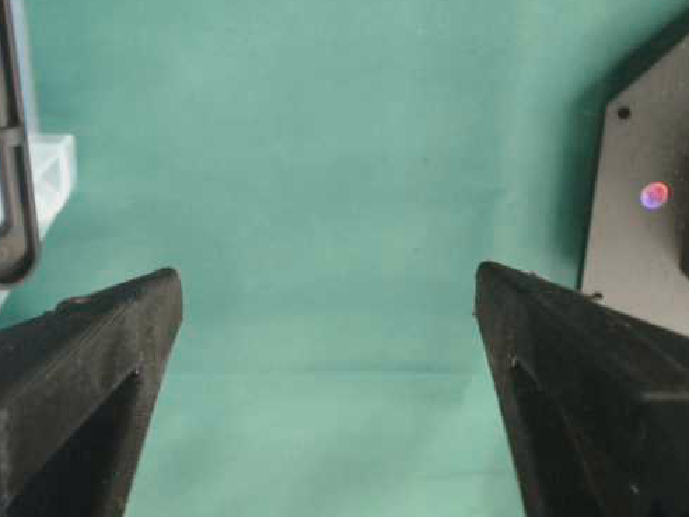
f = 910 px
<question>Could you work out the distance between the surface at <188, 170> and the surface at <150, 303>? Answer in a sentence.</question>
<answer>The surface at <188, 170> and the surface at <150, 303> are 9.2 in apart.</answer>
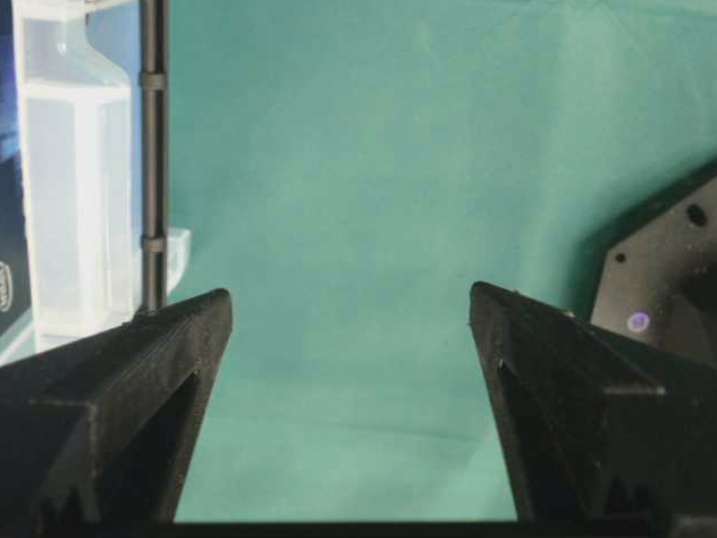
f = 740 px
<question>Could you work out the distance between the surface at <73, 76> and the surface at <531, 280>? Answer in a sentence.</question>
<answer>The surface at <73, 76> and the surface at <531, 280> are 10.3 in apart.</answer>
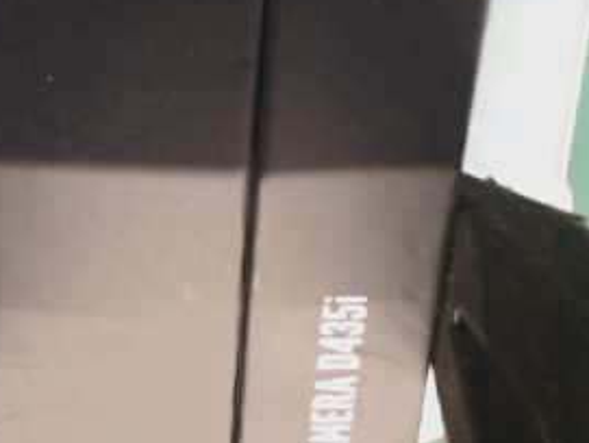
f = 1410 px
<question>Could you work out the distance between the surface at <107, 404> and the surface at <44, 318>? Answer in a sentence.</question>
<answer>The surface at <107, 404> and the surface at <44, 318> are 0.5 in apart.</answer>
